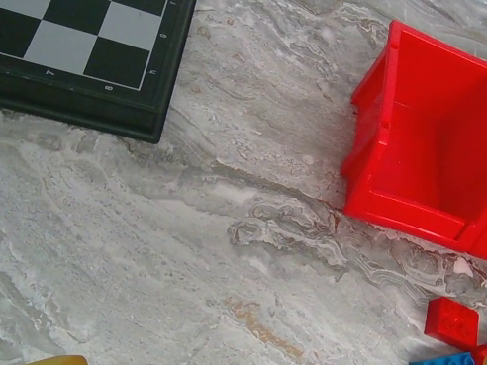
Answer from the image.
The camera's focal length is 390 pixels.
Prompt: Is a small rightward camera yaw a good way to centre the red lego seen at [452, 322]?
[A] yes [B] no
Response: A

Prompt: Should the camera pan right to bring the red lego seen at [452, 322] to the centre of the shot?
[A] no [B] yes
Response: B

